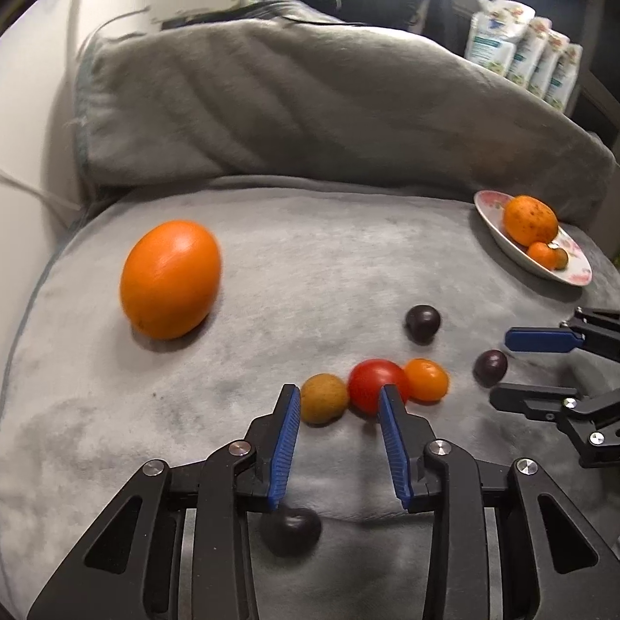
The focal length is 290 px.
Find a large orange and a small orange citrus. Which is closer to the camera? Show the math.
Large orange: pixel (170, 279), depth ≈ 13.5 cm
Small orange citrus: pixel (426, 379), depth ≈ 15.5 cm
Depths: 13.5 < 15.5
Closer: large orange
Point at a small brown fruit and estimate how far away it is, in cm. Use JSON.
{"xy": [323, 398], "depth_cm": 13.7}
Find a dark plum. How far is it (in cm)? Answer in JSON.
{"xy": [291, 525], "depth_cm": 9.6}
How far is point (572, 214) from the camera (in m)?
0.41
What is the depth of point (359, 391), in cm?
14.2
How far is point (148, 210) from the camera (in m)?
0.24
